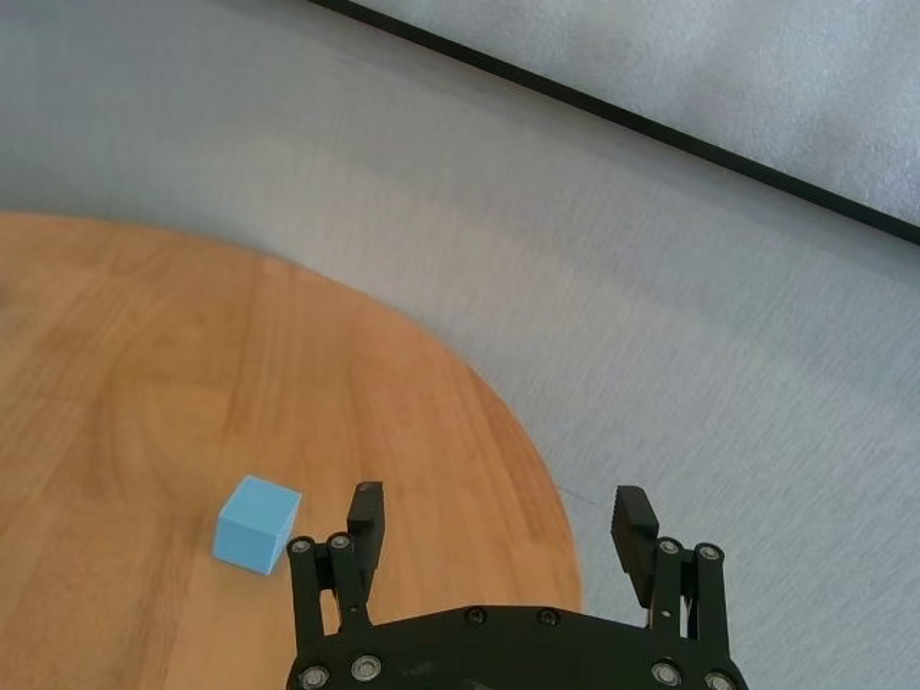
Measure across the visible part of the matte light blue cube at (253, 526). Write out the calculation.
Actual size: about 4.2 cm
Edges: (239, 566), (269, 482)
Apparent size = sqrt((269 - 239)^2 + (566 - 482)^2) = 89 px
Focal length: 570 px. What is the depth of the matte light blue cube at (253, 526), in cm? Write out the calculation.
Depth = focal length * actual size / apparent size = 570 * 4.2 / 89 = 26.9 cm
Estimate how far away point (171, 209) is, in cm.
61.1
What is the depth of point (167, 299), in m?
0.46
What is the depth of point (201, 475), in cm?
32.0
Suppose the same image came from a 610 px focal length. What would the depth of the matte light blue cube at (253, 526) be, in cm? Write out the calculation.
Depth = focal length * actual size / apparent size = 610 * 4.2 / 89 = 28.8 cm
